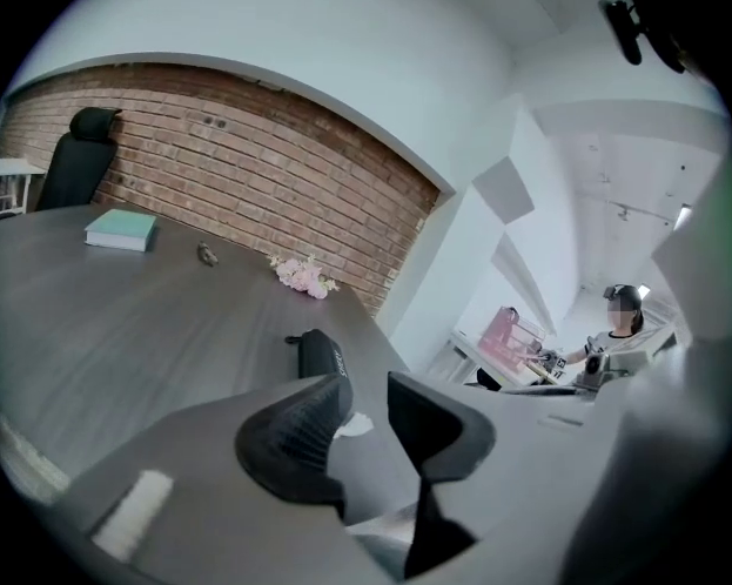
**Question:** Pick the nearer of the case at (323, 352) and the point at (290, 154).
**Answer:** The case at (323, 352)

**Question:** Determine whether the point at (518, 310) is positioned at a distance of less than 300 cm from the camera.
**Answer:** Yes

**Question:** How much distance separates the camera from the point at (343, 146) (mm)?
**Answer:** 627 mm

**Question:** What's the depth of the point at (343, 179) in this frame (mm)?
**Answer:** 687 mm

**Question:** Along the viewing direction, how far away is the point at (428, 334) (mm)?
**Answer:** 958 mm

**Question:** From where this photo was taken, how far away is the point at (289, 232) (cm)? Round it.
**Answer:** 70 cm

